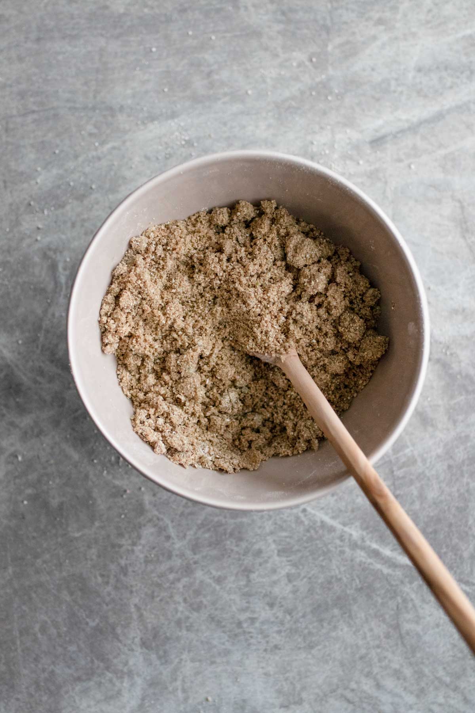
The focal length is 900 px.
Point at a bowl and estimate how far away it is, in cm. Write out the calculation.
Pixel: (341, 228)
Edges: (162, 174), (347, 476)
Size in pixels = √((347 − 162)² + (476 − 174)²) = 354 px
Actual size ≈ 22.9 cm
Depth = focal length × actual size ÷ size in pixels = 900 × 22.9 ÷ 354 = 58.2 cm
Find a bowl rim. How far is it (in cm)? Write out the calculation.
Pixel: (326, 174)
Edges: (229, 152), (280, 508)
Size in pixels = √((280 − 229)² + (508 − 152)²) = 360 px
Actual size ≈ 22.6 cm
Depth = focal length × actual size ÷ size in pixels = 900 × 22.6 ÷ 360 = 56.5 cm
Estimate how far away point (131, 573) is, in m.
0.677
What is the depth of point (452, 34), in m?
0.678
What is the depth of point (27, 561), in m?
0.678
